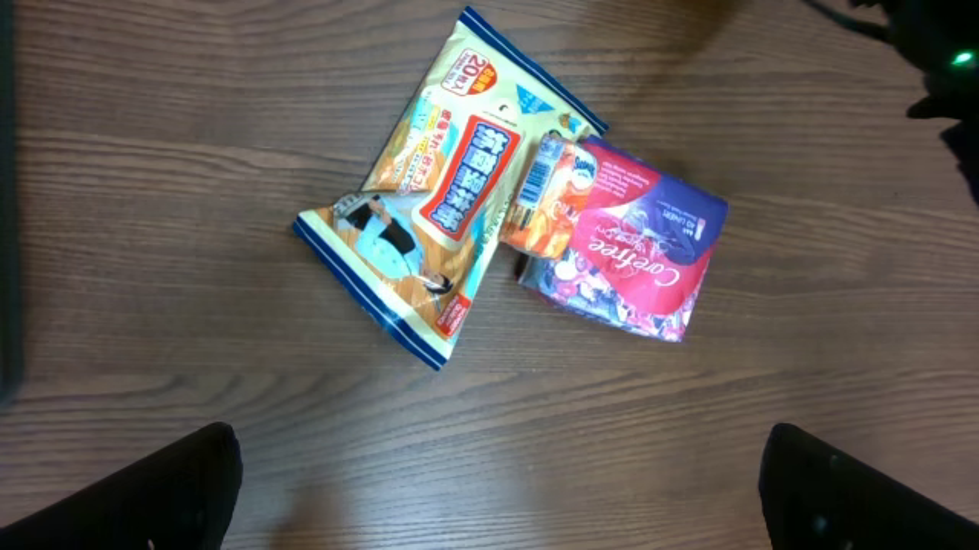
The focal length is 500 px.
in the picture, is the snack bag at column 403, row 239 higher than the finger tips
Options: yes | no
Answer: yes
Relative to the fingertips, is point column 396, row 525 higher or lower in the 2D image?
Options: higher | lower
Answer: lower
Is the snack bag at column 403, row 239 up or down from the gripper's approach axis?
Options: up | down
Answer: down
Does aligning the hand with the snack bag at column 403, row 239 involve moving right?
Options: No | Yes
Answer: No
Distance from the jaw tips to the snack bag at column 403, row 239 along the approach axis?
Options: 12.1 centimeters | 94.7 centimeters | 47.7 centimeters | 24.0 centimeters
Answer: 24.0 centimeters
